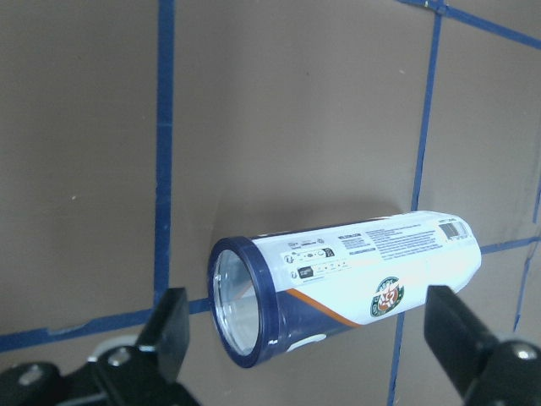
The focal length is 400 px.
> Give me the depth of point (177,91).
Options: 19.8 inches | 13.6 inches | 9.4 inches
9.4 inches
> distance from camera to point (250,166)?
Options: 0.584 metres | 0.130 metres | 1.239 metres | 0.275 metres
0.275 metres
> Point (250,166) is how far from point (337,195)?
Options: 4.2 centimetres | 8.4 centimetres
8.4 centimetres
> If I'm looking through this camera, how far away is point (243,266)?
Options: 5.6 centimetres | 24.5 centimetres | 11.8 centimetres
24.5 centimetres
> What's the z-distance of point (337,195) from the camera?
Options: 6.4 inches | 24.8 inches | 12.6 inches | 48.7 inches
12.6 inches
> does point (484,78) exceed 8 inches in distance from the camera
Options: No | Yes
Yes
